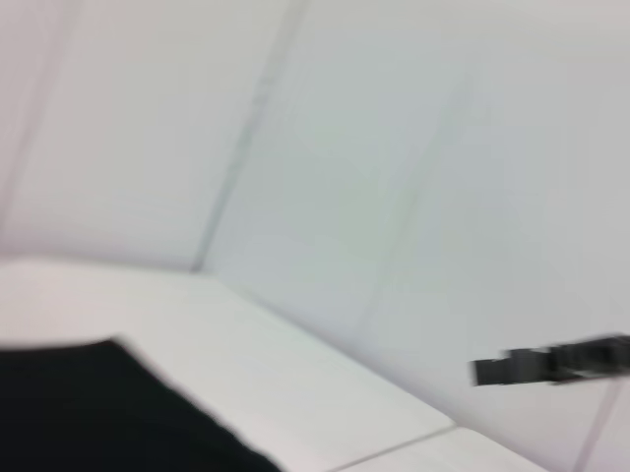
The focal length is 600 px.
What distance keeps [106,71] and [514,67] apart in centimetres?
62.6

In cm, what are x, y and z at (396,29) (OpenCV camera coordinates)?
(14.9, -35.7, 102.4)

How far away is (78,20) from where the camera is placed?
890 millimetres

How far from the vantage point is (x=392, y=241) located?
99.0cm

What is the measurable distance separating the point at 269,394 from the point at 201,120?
1.867ft

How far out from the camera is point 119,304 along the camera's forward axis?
876 mm

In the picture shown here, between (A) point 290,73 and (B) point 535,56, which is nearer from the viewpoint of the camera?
(B) point 535,56

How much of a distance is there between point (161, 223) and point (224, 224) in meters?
0.127

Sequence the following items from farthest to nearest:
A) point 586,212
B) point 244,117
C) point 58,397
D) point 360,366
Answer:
1. point 244,117
2. point 360,366
3. point 586,212
4. point 58,397

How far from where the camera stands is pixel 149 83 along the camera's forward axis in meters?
1.002

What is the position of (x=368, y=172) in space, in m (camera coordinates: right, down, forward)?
(0.103, -0.116, 1.024)

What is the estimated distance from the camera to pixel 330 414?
0.749 meters

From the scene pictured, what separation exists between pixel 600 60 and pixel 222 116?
0.642 metres

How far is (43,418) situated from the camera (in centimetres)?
52.1

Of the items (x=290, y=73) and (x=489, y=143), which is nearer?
(x=489, y=143)

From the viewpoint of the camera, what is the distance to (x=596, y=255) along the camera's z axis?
0.829 meters

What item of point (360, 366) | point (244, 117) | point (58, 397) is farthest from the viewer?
point (244, 117)

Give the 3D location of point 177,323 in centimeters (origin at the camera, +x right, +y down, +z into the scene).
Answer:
(-19.1, 12.2, 88.2)

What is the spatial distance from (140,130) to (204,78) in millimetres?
156

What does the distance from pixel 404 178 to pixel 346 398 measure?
37.6 centimetres

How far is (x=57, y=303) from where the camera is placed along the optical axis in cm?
79.8

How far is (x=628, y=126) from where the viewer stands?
32.46 inches
